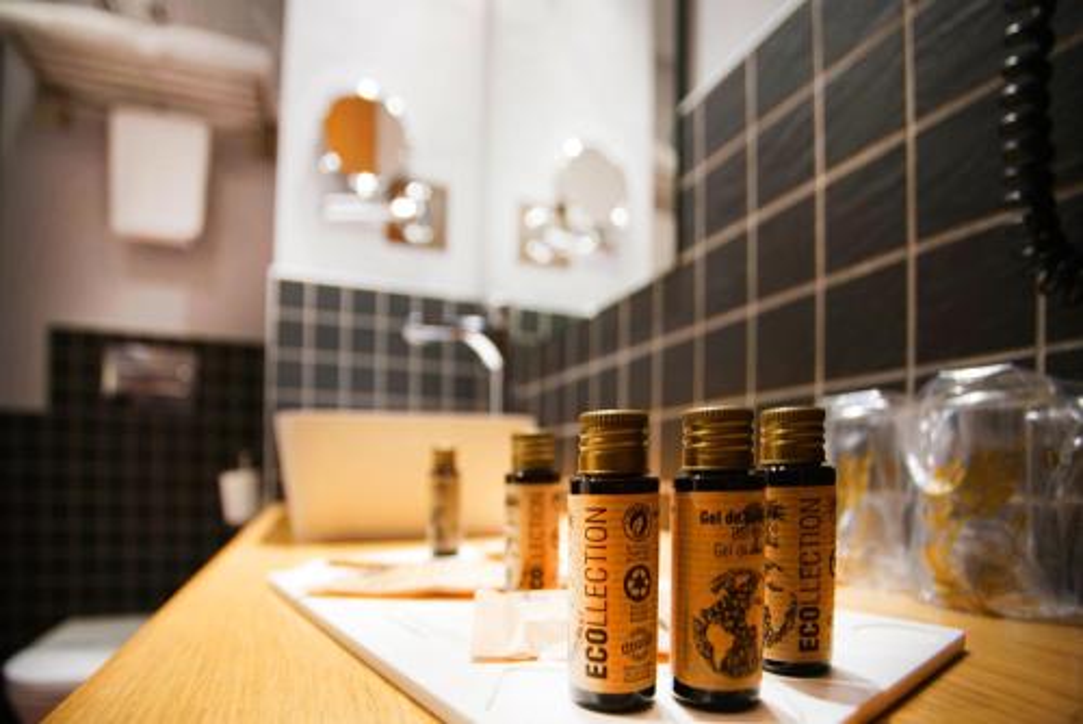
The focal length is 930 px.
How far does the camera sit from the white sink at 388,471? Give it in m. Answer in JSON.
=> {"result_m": 1.47}
